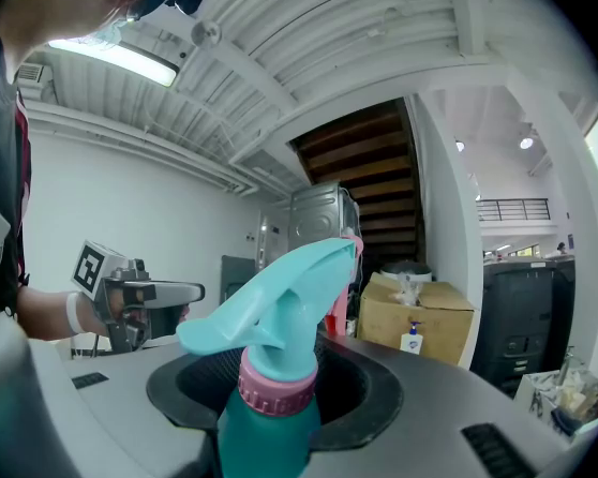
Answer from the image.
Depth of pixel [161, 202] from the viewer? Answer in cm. Approx. 164.5 centimeters.
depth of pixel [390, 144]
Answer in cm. Approx. 144.5 centimeters.
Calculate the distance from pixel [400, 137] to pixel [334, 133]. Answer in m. Approx. 0.671 meters.
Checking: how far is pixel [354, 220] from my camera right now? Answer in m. Approx. 1.464 meters.
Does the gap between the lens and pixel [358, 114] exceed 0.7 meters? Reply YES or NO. YES.
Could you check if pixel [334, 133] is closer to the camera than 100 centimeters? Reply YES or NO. NO.
